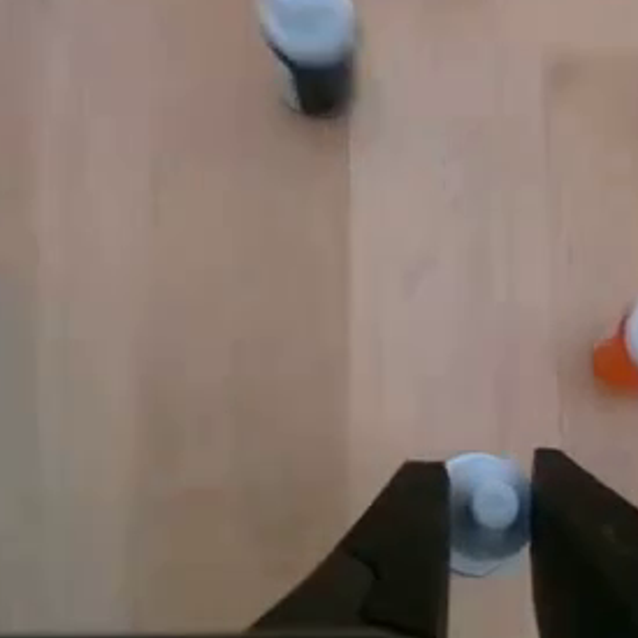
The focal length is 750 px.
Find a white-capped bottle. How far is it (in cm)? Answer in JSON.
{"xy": [307, 15], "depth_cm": 14.8}
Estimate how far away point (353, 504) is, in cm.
16.4
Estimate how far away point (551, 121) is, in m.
0.185
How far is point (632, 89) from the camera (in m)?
0.187
